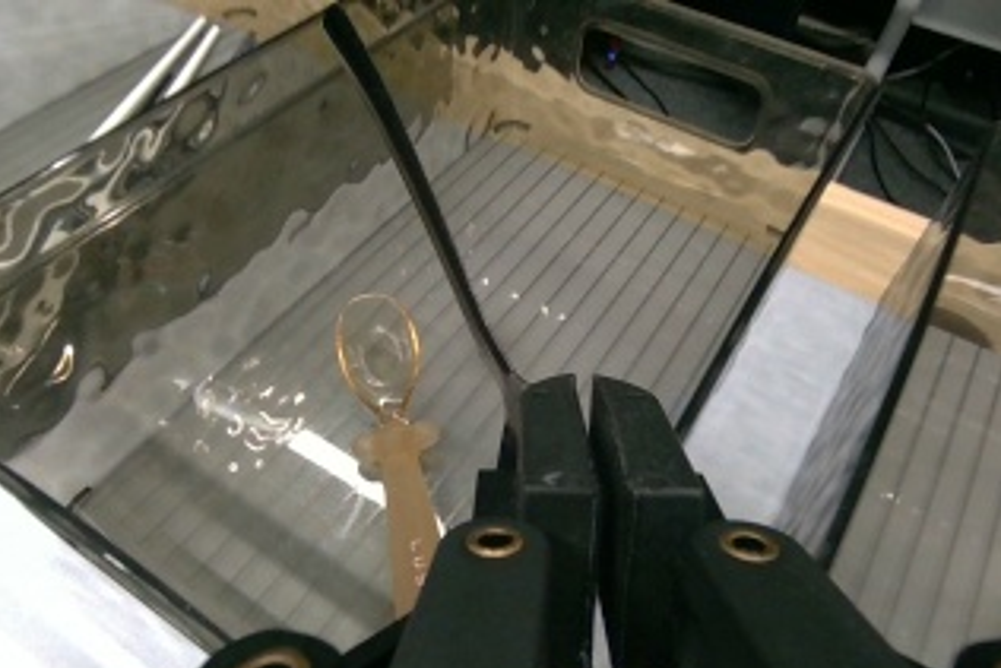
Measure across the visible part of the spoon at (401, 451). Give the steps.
Physical size: about 2.4 cm
Opposite edges: (358, 459), (430, 447)
Size in the image = sqrt((430 - 358)^2 + (459 - 447)^2) = 73 px
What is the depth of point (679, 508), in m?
0.07
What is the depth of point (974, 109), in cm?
152.7
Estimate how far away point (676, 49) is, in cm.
26.6
